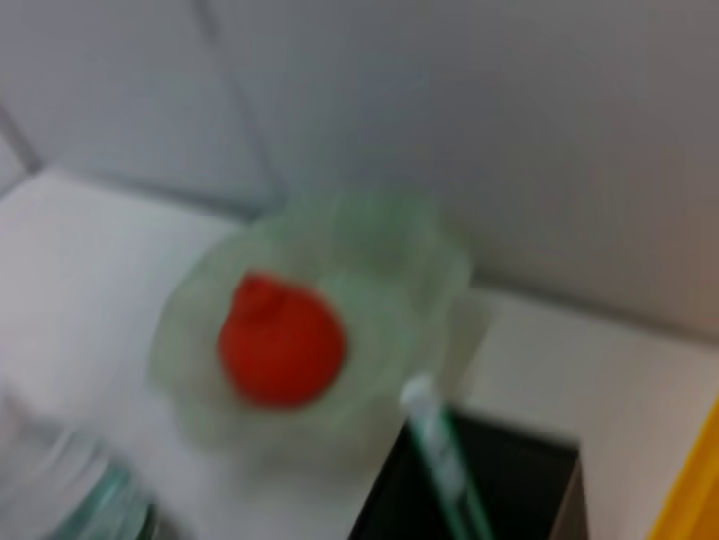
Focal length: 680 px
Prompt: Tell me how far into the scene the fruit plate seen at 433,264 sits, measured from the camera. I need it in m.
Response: ~0.467 m

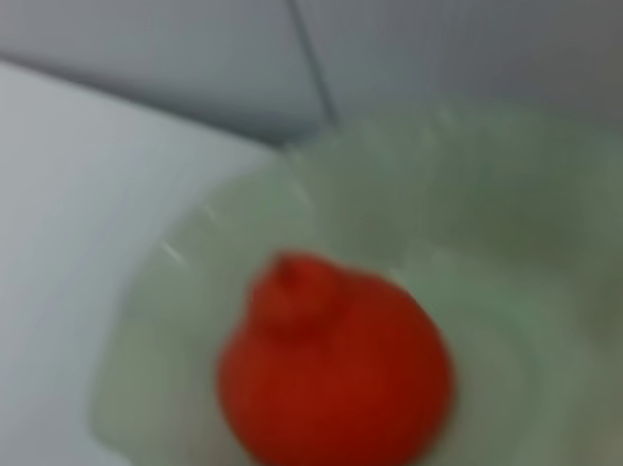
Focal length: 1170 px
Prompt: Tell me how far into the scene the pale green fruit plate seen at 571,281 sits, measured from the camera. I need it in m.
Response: ~0.442 m

